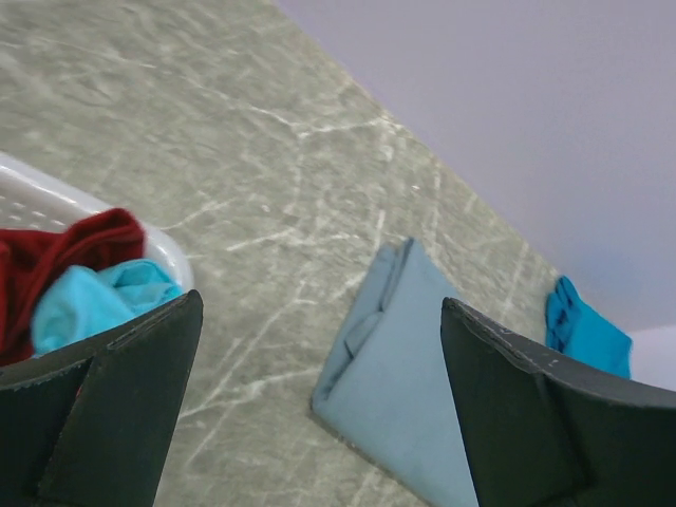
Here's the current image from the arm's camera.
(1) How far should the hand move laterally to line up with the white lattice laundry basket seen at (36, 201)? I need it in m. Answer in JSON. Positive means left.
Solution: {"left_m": 0.16}
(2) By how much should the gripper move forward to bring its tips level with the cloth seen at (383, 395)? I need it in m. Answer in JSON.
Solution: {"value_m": 0.08}
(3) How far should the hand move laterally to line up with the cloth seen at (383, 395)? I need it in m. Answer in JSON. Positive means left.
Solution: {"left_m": -0.05}
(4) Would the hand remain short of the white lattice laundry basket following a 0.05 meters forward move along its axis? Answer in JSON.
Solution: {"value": true}
